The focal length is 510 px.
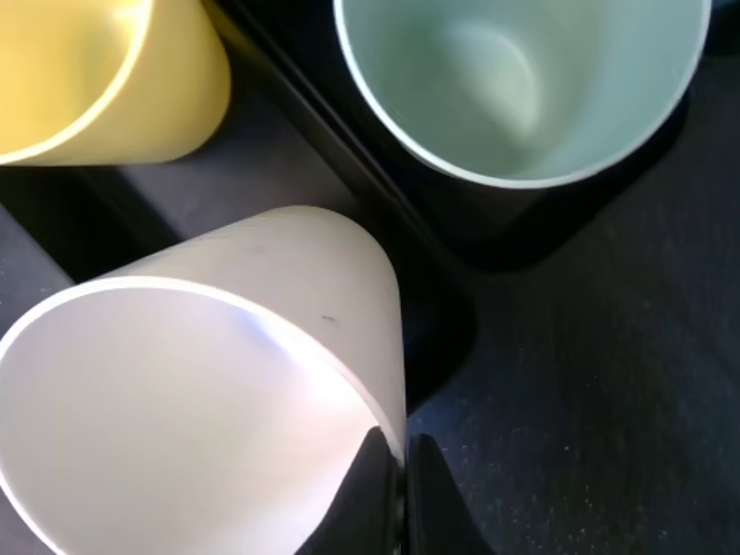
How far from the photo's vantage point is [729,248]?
0.18m

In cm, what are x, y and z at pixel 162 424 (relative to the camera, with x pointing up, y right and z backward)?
(-3.4, -4.8, -11.9)

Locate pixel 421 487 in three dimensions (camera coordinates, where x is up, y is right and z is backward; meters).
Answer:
(-0.032, 0.008, -0.075)

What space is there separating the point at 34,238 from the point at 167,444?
0.365 feet

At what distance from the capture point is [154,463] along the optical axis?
0.11m

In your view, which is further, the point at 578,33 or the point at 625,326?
the point at 625,326

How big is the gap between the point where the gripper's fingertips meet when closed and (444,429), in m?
0.10

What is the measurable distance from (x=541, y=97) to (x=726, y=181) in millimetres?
78

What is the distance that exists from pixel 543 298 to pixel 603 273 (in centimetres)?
2.5

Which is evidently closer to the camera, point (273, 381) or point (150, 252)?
point (273, 381)

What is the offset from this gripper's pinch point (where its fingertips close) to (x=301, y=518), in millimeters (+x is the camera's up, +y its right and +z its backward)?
(-19, -21, -18)

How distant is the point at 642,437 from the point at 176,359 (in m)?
0.17

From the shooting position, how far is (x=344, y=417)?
0.456 ft

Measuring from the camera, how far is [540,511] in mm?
197

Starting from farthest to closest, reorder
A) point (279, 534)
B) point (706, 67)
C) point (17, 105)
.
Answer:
point (706, 67)
point (17, 105)
point (279, 534)

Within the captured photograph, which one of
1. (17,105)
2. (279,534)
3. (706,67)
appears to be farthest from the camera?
(706,67)

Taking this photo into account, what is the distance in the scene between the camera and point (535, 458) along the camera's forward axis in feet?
0.64

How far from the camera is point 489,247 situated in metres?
0.18

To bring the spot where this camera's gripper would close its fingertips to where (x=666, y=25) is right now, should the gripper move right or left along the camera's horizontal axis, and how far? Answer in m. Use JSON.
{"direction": "right", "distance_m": 0.063}

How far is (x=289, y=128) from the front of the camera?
0.18 meters

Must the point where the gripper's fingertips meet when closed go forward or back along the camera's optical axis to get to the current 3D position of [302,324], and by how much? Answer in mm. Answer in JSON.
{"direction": "back", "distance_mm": 19}

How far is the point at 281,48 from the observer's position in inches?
6.94

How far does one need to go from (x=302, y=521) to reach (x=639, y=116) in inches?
4.77

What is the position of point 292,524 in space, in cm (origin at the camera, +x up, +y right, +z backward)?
(-5.6, -1.7, -11.4)

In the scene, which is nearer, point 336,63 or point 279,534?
point 279,534

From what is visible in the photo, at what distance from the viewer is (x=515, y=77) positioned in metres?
0.17

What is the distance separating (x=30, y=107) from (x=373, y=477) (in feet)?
0.46
